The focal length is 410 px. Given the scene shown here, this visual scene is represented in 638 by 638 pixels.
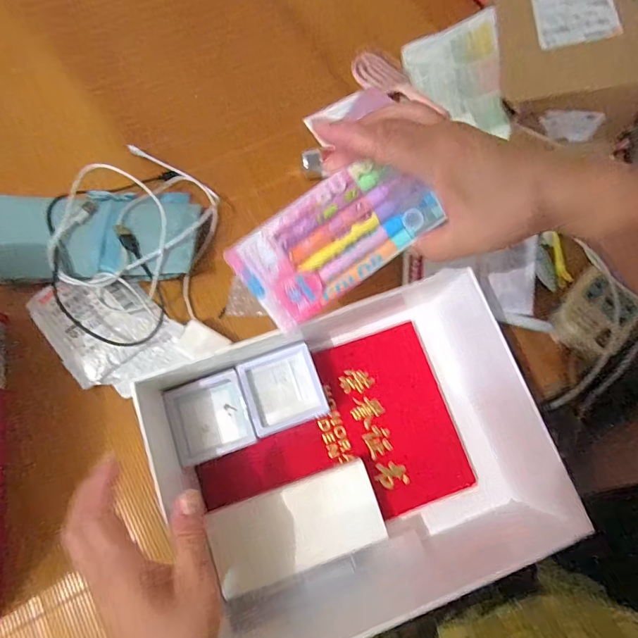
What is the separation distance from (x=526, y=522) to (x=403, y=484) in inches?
4.66

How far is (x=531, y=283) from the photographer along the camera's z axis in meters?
0.446

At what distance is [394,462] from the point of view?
40.5cm

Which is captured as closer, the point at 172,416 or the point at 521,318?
the point at 172,416

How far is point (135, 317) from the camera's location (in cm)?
43.8

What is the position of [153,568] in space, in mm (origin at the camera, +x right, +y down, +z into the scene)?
(-105, 158, 261)

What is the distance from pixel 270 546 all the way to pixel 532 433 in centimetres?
24.5

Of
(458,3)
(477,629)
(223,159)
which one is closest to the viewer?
(477,629)

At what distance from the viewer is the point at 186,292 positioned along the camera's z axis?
0.455 metres

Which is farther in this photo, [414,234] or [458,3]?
[458,3]

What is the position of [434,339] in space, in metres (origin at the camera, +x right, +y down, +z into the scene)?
(0.125, 0.022, 0.443)

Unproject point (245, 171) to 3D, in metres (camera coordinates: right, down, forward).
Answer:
(-0.091, -0.183, 0.512)

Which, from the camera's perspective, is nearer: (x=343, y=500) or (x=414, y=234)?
(x=414, y=234)

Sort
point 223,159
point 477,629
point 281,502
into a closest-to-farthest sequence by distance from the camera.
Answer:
point 477,629, point 281,502, point 223,159

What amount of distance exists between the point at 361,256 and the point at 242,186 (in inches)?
10.30

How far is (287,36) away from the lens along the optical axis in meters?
0.594

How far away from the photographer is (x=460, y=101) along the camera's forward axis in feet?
1.692

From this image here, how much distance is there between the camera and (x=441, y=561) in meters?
0.390

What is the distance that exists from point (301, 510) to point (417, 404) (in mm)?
153

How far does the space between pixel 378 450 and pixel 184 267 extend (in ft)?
0.891

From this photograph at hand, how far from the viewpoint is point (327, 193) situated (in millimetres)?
292

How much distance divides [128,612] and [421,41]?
0.697 meters

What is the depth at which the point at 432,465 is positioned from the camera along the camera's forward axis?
1.333 ft
